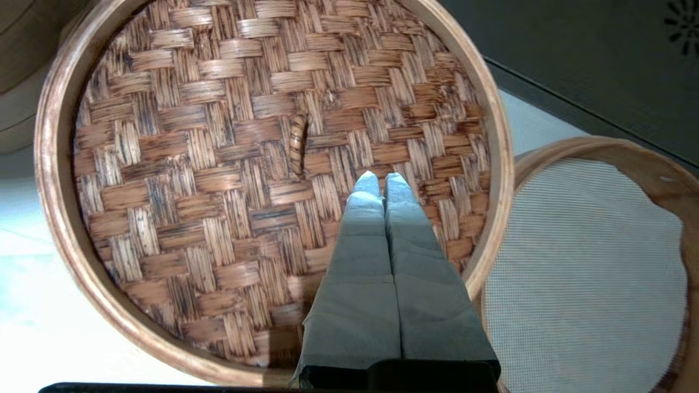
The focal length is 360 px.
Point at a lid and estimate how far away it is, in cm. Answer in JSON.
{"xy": [218, 164], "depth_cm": 19.3}
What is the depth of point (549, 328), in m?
0.300
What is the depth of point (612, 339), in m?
0.311
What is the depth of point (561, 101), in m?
0.362
